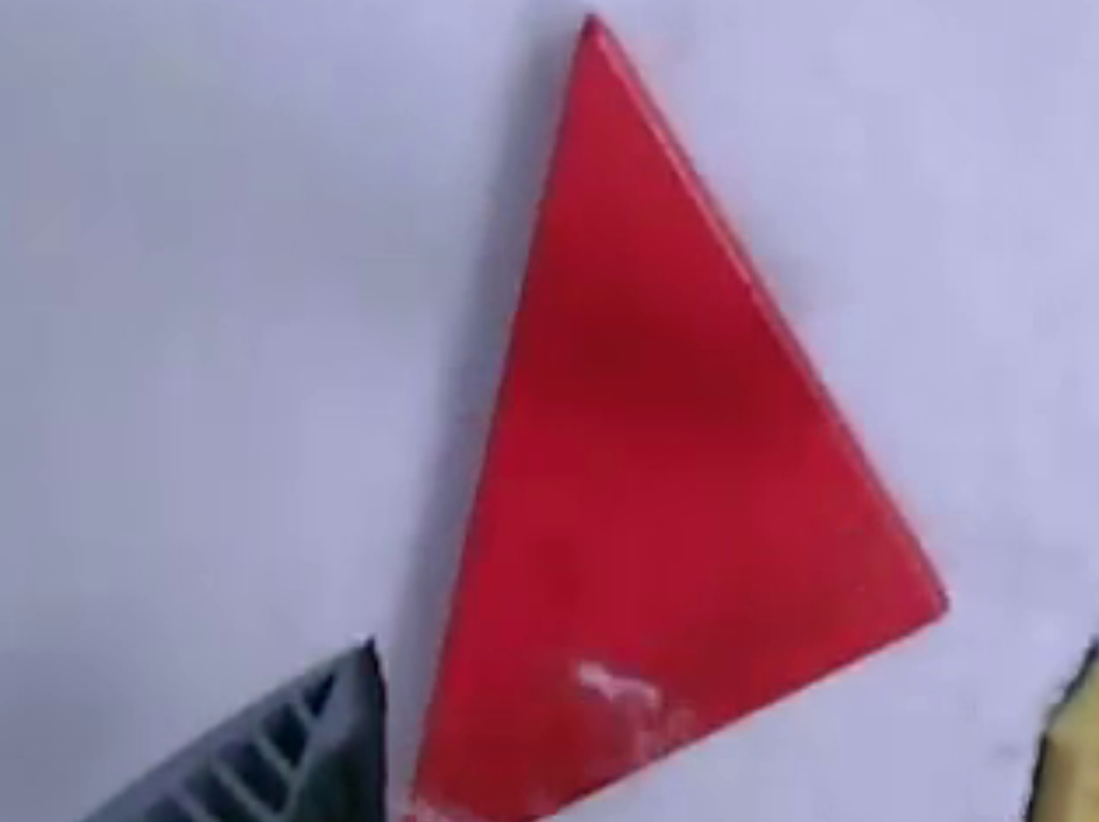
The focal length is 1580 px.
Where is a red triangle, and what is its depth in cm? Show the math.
Position in the image: (687, 543)
Endpoints: (489, 447), (916, 541)
Span in pixels = √((916 - 489)² + (541 - 447)²) = 437 px
Actual span ≈ 4.5 cm
Depth = focal length × actual span / span in pixels = 1580 × 4.5 / 437 = 16.3 cm
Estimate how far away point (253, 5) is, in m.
0.161
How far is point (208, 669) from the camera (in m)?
0.181
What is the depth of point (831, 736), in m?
0.171
